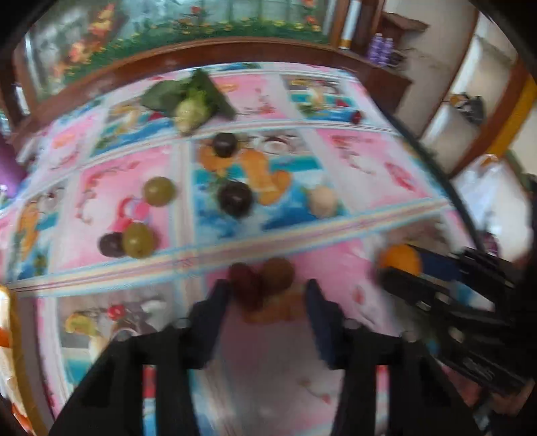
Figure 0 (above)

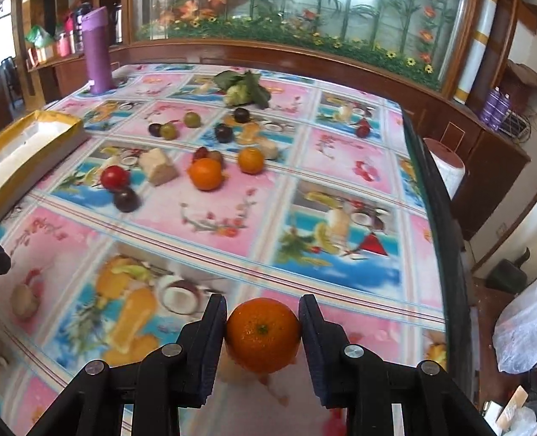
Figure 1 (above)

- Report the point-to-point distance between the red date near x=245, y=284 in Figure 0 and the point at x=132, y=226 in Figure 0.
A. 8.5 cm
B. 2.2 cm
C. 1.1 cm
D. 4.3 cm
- A
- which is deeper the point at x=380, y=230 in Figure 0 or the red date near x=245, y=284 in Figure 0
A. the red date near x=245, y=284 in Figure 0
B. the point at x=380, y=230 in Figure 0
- B
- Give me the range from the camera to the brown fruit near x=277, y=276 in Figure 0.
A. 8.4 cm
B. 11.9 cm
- B
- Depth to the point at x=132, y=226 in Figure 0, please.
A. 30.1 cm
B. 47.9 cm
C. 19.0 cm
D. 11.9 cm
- D
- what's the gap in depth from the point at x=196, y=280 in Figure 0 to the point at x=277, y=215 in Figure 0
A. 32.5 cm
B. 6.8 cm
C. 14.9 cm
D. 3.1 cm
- D
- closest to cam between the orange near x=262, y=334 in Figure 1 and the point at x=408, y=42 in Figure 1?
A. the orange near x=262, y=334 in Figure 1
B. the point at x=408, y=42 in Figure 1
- A
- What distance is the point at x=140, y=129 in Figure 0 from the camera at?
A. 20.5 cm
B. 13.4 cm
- A
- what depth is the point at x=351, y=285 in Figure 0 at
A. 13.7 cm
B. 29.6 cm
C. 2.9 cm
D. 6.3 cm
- A
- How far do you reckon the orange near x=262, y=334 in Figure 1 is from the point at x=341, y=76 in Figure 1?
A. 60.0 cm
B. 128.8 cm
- B
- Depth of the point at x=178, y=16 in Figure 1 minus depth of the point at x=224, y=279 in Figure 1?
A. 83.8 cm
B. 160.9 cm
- A
